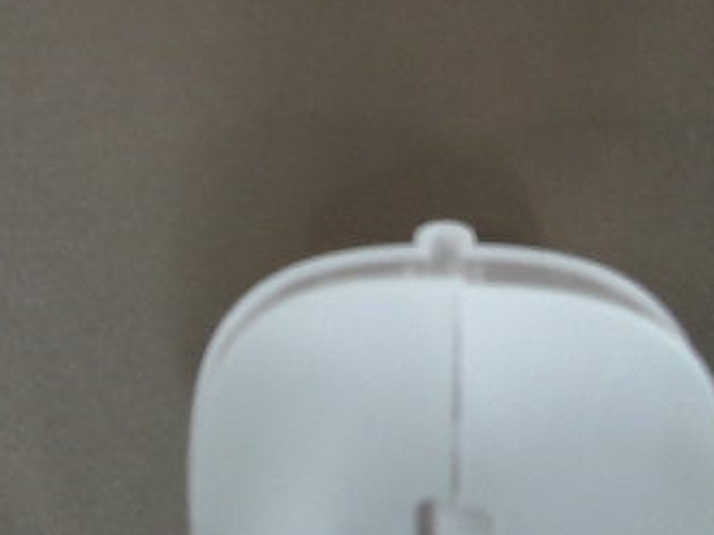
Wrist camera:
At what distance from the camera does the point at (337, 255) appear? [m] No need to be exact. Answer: 0.12 m
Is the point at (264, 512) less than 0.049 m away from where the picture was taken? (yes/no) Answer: No
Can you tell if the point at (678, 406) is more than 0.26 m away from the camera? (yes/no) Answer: No
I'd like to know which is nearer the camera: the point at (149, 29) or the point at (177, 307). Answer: The point at (149, 29)
